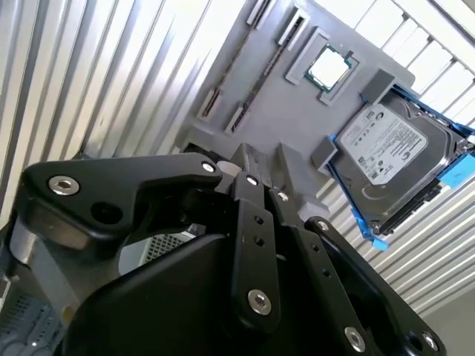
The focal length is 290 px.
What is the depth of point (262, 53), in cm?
31.2
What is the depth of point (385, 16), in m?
0.299
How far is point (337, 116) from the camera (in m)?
0.350
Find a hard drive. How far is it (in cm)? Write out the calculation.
Pixel: (395, 146)
Opposite edges: (351, 199), (434, 116)
Apparent span = √((434 - 351)² + (199 - 116)²) = 117 px
Physical span ≈ 10.1 cm
Depth = focal length · physical span / apparent span = 290 · 10.1 / 117 = 25.0 cm
